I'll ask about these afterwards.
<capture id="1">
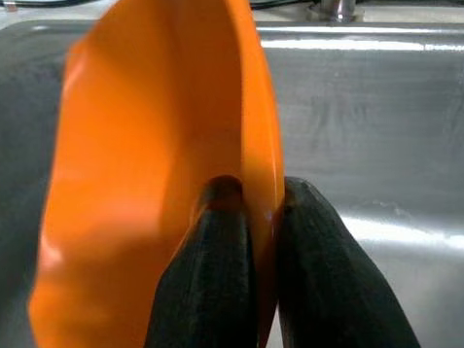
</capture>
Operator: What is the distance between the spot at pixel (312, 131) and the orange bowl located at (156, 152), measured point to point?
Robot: 6.7in
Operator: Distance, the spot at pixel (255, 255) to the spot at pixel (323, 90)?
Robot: 10.0in
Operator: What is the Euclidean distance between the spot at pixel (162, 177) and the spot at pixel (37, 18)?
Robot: 10.2in
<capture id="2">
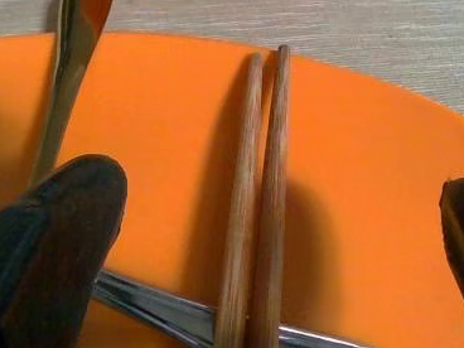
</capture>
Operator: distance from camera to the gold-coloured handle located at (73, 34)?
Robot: 6.9in
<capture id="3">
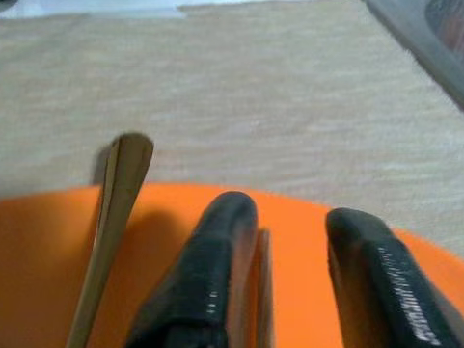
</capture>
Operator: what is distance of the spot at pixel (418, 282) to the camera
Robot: 2.5in
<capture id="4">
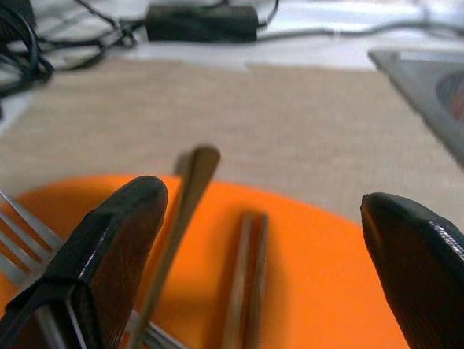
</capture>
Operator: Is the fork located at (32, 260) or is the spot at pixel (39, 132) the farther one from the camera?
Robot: the spot at pixel (39, 132)
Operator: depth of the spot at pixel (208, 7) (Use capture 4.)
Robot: 15.4in
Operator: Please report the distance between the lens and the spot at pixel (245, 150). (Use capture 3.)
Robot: 7.9in
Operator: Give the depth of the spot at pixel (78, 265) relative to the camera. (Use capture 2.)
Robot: 3.3in
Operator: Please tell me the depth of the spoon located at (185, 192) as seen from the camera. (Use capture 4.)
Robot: 6.9in
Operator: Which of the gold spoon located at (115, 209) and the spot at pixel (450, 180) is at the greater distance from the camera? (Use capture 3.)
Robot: the spot at pixel (450, 180)
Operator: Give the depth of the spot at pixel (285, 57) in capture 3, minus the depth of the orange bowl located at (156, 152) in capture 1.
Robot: 3.0in
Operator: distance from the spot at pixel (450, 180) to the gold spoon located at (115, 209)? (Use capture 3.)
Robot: 6.2in
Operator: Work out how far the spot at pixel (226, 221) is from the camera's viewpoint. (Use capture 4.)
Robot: 6.6in
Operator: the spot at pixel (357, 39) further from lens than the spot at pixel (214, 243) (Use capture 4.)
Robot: yes
